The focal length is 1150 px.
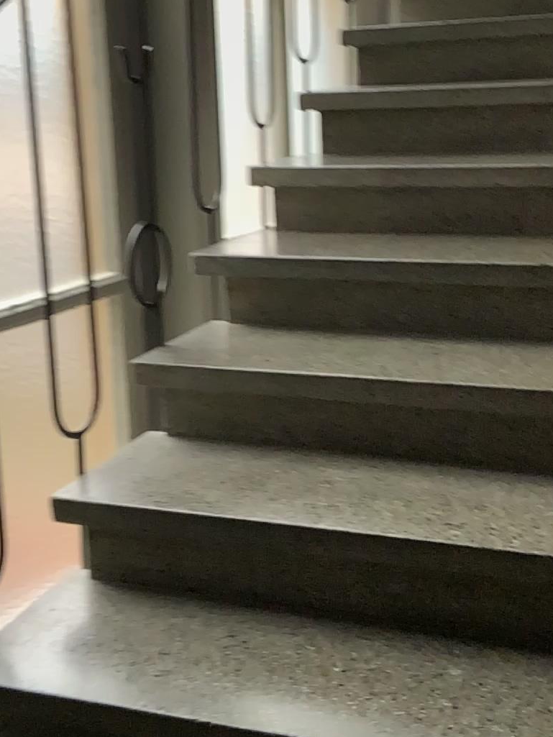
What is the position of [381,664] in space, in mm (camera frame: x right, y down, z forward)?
(152, 427, 1700)

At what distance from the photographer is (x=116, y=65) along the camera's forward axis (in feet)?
8.96

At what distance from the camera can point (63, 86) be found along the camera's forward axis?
251 cm

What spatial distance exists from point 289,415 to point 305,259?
0.42 m

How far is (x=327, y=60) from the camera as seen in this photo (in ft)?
11.0

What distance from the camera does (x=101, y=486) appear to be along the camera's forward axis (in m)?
2.05

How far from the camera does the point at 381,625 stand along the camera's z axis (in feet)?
5.98

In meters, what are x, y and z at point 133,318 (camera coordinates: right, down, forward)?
(-0.38, -0.13, 3.01)

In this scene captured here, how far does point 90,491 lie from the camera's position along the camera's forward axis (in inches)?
80.1

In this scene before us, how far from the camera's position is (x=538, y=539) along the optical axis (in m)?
1.73

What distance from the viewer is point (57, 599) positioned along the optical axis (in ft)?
6.44

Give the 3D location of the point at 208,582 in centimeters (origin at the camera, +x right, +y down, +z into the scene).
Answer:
(-11, 35, 193)

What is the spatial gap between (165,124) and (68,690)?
1689 millimetres

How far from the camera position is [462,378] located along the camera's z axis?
6.75ft

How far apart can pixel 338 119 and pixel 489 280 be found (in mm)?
1002
